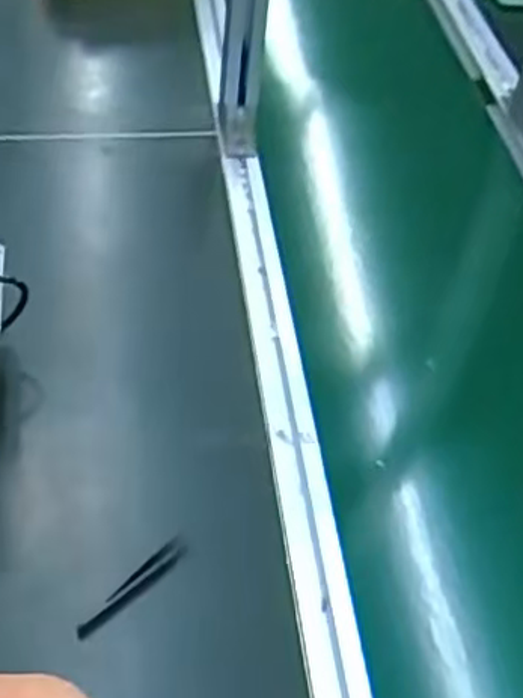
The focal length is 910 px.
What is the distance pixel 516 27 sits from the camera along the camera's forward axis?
147.4 centimetres

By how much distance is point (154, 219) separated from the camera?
101.8 centimetres

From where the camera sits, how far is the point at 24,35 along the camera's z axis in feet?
4.70

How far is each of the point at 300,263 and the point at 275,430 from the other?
0.47m

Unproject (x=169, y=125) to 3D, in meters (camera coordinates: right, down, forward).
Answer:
(-0.114, -0.257, 1.128)

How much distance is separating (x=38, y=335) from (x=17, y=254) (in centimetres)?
11.1

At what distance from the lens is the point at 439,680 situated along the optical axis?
635mm

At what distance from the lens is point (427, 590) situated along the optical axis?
691 mm

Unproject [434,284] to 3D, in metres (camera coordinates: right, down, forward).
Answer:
(0.236, -0.083, 1.360)

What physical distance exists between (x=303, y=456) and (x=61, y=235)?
0.38 meters

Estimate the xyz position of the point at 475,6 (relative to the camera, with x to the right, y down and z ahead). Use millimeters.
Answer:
(283, -459, 1409)

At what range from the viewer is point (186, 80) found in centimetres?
138.1

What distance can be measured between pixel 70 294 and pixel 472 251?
602 millimetres

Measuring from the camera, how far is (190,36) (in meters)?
1.40

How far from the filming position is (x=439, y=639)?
660 millimetres

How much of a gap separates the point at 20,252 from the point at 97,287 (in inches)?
3.64

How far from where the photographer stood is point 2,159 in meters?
1.09
